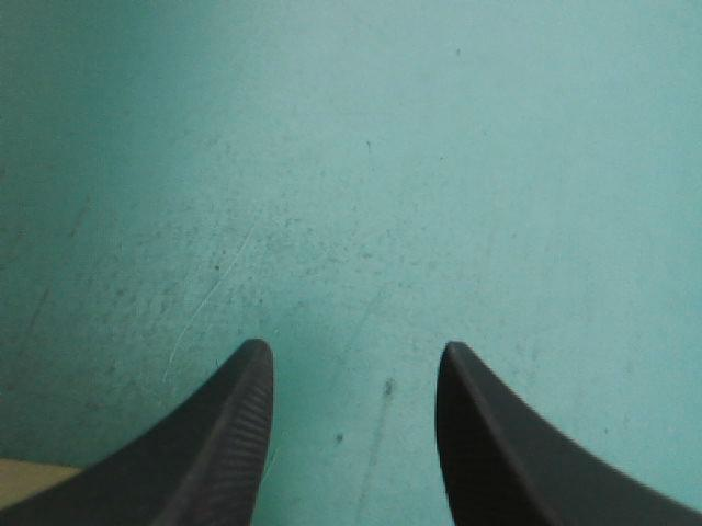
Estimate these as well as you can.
Camera distance of the spot at pixel x=350, y=479? Answer: ~295 mm.
what is distance between the spot at pixel x=87, y=159 and the spot at pixel x=162, y=275 Answer: ~78 mm.
Judging from the image, how far is the spot at pixel x=225, y=207 from the spot at pixel x=183, y=139? Answer: ~47 mm.
Range to the spot at pixel x=162, y=275? Answer: ~302 mm.
how far away is the spot at pixel x=87, y=159 from the camera in this shot Answer: ~307 mm.
The spot at pixel x=47, y=175 — depth? Answer: ~302 mm.
Not the pixel distance, the real one: how far is the spot at pixel x=47, y=175 from the spot at pixel x=350, y=479? Answer: ~235 mm.
